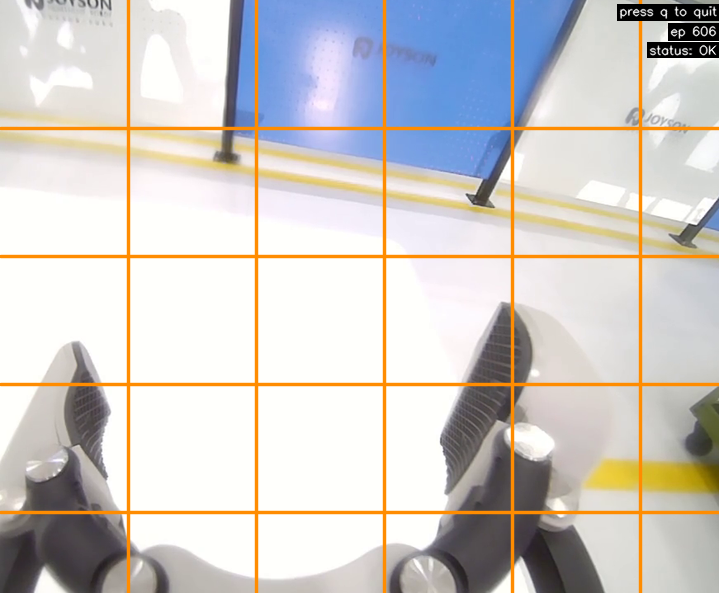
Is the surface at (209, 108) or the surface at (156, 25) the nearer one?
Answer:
surface at (156, 25)
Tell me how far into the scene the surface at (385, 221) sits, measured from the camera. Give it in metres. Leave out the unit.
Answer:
2.03
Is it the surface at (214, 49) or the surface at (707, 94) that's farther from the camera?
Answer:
surface at (707, 94)
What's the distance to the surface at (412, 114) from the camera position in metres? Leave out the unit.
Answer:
2.12
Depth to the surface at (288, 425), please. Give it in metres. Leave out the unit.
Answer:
0.31
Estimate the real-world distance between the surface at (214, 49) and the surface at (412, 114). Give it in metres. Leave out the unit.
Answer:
1.01
